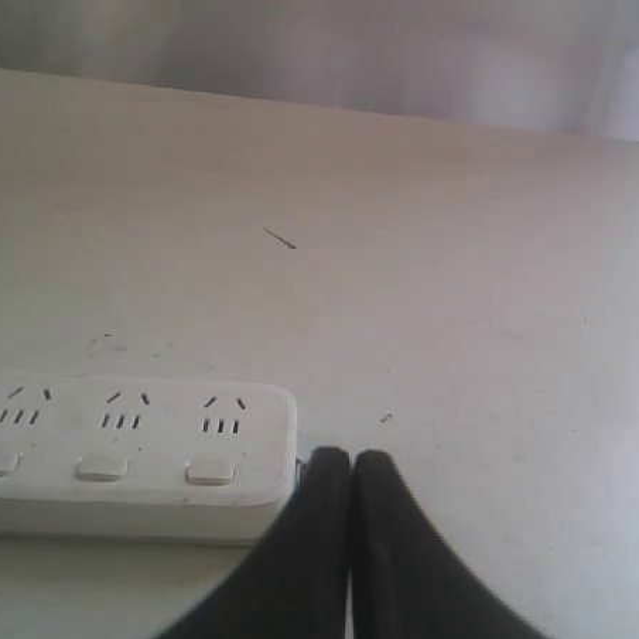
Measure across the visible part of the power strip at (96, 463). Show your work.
Actual size ≈ 6.5 cm
Endpoints: (93, 534), (100, 377)
Size in the image = sqrt((100 - 93)^2 + (534 - 377)^2) = 157 px
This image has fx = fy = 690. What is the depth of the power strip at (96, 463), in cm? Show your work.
Distance = focal length * actual size / size in the image = 690 * 6.5 / 157 = 28.6 cm
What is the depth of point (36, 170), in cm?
56.4
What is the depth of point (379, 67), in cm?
76.1
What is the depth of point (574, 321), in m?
0.452
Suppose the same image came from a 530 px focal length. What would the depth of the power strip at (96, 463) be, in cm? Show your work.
Distance = focal length * actual size / size in the image = 530 * 6.5 / 157 = 21.9 cm
